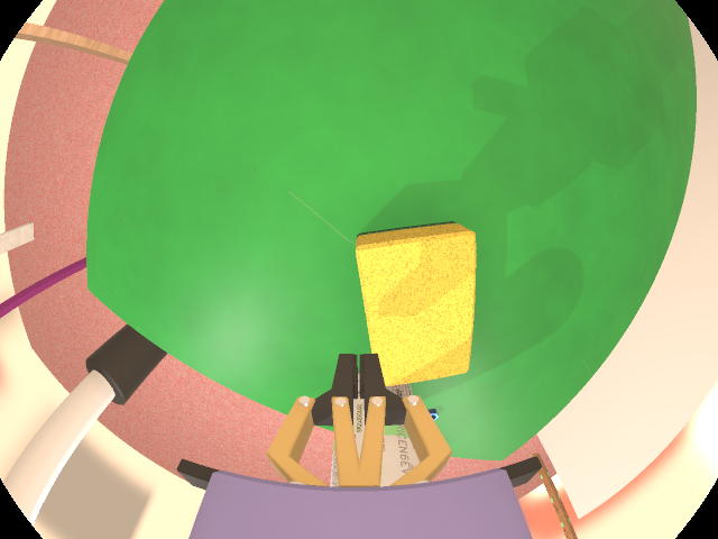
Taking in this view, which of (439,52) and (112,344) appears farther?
(112,344)

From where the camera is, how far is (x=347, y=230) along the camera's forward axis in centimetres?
16.7

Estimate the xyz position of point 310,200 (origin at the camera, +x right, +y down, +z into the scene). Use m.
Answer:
(-0.031, -0.044, 0.160)

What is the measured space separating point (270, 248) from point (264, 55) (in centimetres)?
13.8

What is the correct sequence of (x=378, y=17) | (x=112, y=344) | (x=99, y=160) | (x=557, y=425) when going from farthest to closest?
1. (x=557, y=425)
2. (x=112, y=344)
3. (x=99, y=160)
4. (x=378, y=17)

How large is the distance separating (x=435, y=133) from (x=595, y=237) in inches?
6.91

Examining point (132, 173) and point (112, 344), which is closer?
point (132, 173)

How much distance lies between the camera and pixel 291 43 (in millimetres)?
121

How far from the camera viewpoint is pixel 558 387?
227 mm

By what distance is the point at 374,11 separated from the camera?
0.112m

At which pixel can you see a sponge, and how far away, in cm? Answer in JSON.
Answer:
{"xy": [419, 299], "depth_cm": 14.5}

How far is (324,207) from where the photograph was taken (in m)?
0.161

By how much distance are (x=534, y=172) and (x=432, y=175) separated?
8.2 cm

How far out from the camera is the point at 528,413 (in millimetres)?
241

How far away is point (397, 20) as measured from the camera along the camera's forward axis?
0.375 feet

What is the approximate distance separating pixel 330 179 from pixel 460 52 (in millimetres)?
129

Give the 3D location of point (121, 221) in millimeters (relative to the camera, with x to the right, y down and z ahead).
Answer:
(-215, -43, 161)

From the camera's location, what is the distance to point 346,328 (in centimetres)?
19.2
